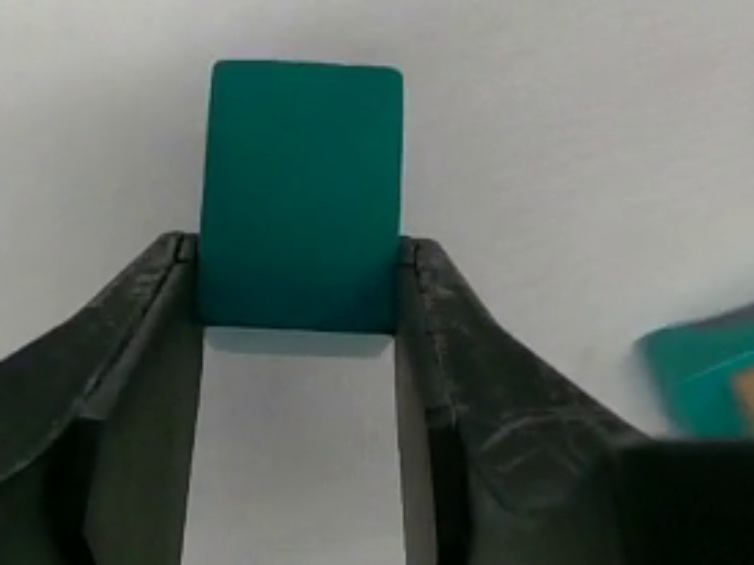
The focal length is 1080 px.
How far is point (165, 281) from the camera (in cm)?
12.6
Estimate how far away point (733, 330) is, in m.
0.249
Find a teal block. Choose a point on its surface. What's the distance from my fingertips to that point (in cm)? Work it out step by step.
Where the fingertips would meet: at (299, 263), depth ~ 14.9 cm
Teal block: at (300, 187), depth ~ 14.1 cm
Ahead = object depth - fingertip depth = 14.1 - 14.9 = -0.8 cm
Right of the fingertips ~ 0.0 cm
Down from the fingertips ~ -1.1 cm
Total distance = sqrt(ahead**2 + right**2 + down**2) = sqrt((-0.8)**2 + 0.0**2 + (-1.1)**2) = 1.4 cm
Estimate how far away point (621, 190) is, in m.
0.252
